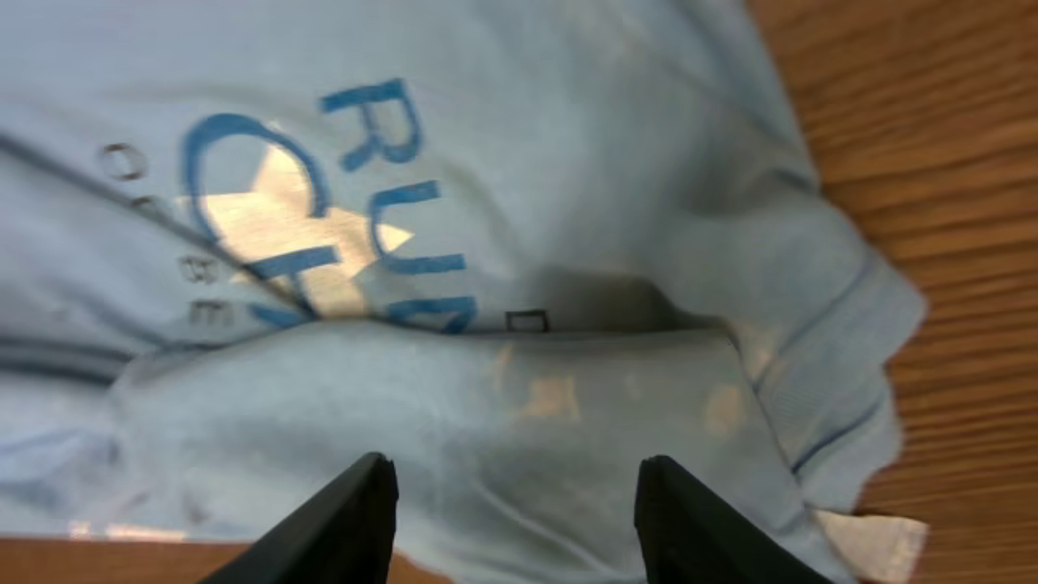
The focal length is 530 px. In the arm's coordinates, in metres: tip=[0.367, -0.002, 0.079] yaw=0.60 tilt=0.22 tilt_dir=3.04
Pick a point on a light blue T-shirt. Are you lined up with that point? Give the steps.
Light blue T-shirt: pixel (495, 180)
Going straight down, the gripper lands at: (559, 319)
Gap right in the image ~ -0.022 m
Gap up in the image ~ 0.046 m
Image right, in the arm's axes = (cos(yaw), sin(yaw)) = (cos(0.60), sin(0.60)) = (0.825, 0.565)
Image up, in the arm's axes = (-sin(yaw), cos(yaw)) = (-0.565, 0.825)
Move = gap right * image right + gap up * image up = -0.022 * (0.825, 0.565) + 0.046 * (-0.565, 0.825) = (-0.044, 0.026) m
Target = tip + move = (0.367, -0.002) + (-0.044, 0.026) = (0.323, 0.024) m
Distance to move = sqrt((-0.044)**2 + 0.026**2) = 0.051 m
Lined up (within 0.02 m)? 0.051 >= 0.02, so no
